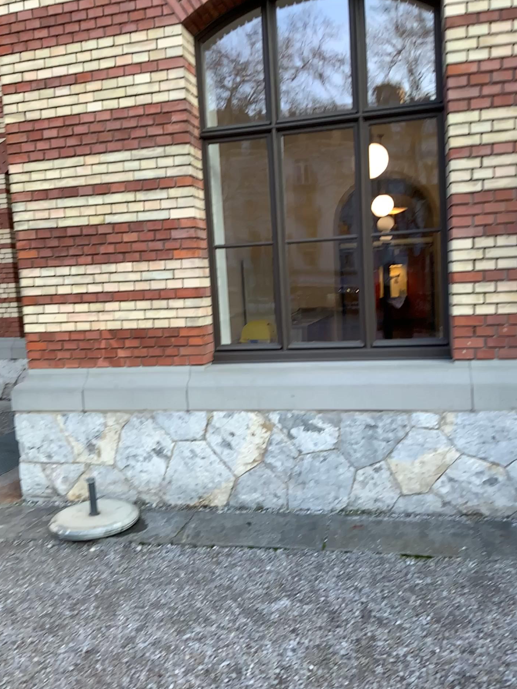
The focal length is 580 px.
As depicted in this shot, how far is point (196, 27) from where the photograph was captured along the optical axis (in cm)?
399

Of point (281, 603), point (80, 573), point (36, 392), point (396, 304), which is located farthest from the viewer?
point (36, 392)

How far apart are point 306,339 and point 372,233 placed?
2.93ft

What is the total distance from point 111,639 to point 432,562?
172cm

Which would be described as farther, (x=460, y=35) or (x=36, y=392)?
(x=36, y=392)

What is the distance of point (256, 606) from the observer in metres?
2.92

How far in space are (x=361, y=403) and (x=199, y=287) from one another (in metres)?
1.42

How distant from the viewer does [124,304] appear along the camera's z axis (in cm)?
428

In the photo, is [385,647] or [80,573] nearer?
[385,647]

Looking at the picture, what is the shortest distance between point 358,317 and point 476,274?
860mm

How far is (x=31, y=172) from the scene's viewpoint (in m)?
4.31

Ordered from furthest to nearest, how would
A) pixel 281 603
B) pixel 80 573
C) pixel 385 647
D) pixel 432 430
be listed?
pixel 432 430
pixel 80 573
pixel 281 603
pixel 385 647

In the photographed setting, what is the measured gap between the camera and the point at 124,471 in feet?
14.2

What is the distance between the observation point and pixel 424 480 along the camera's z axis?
3826mm

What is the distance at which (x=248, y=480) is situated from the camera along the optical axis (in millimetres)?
4094

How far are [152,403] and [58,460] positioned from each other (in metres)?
0.91

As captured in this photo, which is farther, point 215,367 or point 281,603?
point 215,367

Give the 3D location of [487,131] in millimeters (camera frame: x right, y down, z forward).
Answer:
(1416, -1319, 3578)

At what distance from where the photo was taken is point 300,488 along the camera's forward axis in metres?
4.02

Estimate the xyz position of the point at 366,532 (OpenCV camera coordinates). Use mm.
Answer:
(673, 1169, 3641)

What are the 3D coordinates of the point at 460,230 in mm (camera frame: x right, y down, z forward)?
(1285, -729, 3698)

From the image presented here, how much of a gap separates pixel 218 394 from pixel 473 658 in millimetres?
2237

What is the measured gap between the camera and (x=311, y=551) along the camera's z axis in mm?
3476
